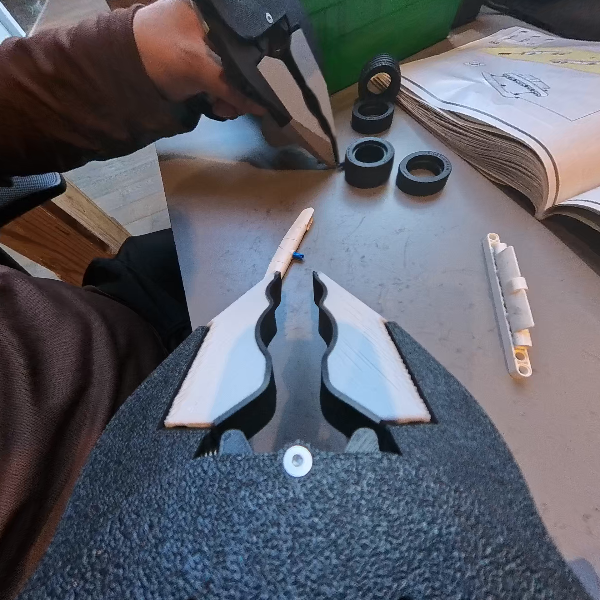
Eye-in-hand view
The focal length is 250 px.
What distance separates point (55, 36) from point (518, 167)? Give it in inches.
Roughly 14.8 inches.
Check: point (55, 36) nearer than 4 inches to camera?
Nope.
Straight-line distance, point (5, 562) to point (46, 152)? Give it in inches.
Roughly 12.9 inches.
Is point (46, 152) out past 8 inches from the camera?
Yep.
